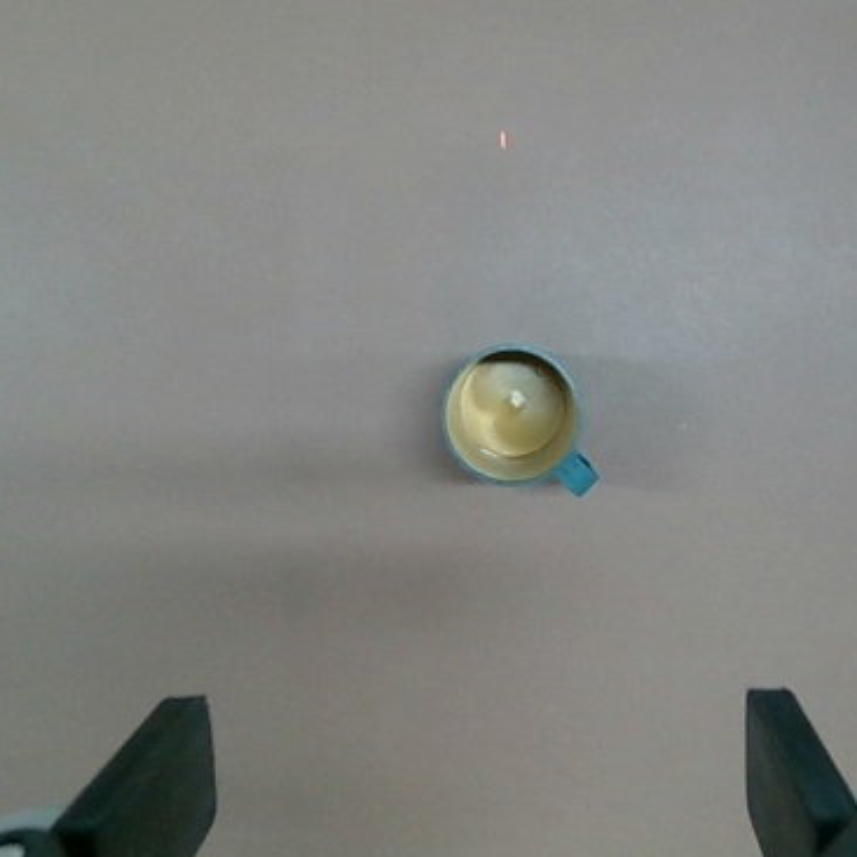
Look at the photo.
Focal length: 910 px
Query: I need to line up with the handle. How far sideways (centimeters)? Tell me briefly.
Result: That's 3.7 cm to the right.
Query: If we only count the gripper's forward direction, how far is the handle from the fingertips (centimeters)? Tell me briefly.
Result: That'd be 43.5 cm.
